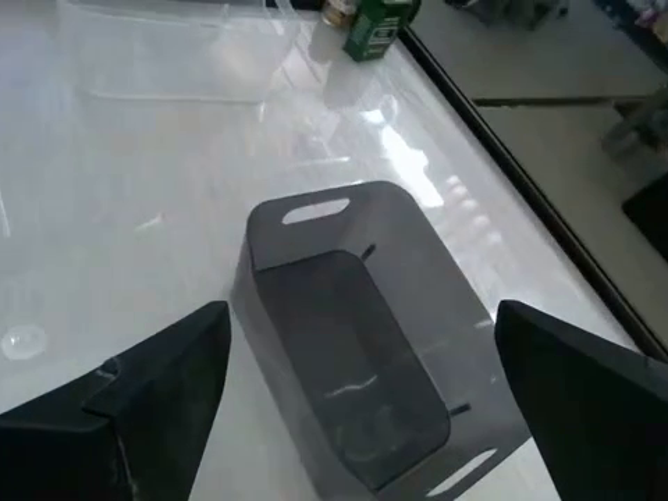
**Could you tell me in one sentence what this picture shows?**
An empty grey plastic bin with handle slots sits on a shiny white table, with a clear container and a small green box near the far edge.

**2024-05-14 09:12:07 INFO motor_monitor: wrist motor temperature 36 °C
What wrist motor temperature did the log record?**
The log recorded a wrist motor temperature of 36 °C.

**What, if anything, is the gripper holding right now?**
Nothing

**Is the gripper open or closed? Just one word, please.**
Open

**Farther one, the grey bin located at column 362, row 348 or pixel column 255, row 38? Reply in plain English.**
Pixel column 255, row 38.

